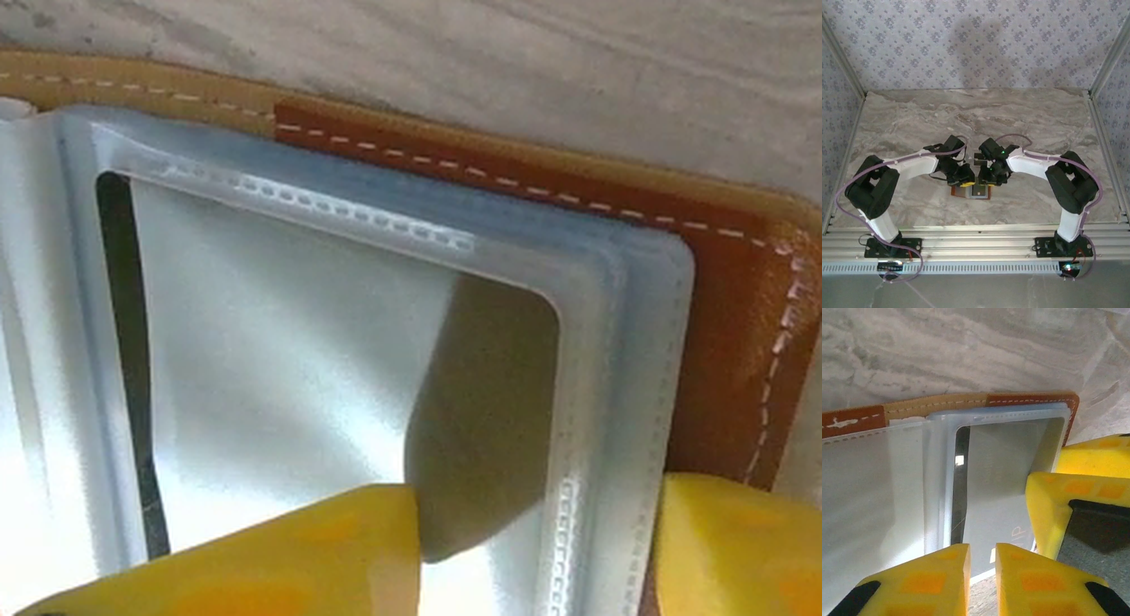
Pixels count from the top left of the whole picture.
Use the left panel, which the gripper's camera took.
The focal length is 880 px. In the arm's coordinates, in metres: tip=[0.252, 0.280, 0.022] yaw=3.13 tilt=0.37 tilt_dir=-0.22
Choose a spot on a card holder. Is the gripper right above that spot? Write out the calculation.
Card holder: pixel (730, 299)
Spot straight below the gripper: (541, 517)
Error right in the picture ≈ 0.017 m
Error up in the picture ≈ 0.026 m
Picture right, in the arm's axes = (cos(yaw), sin(yaw)) = (cos(3.13), sin(3.13)) = (-1.000, 0.012)
Picture up, in the arm's axes = (-sin(yaw), cos(yaw)) = (-0.012, -1.000)
Move = error right × picture right + error up × picture up = 0.017 × (-1.000, 0.012) + 0.026 × (-0.012, -1.000) = (-0.017, -0.026) m
Goal = tip + move = (0.252, 0.280) + (-0.017, -0.026) = (0.235, 0.254) m
Distance to move = √((-0.017)² + (-0.026)²) = 0.031 m
Lined up (within 0.02 m)? 0.031 ≥ 0.02, so no
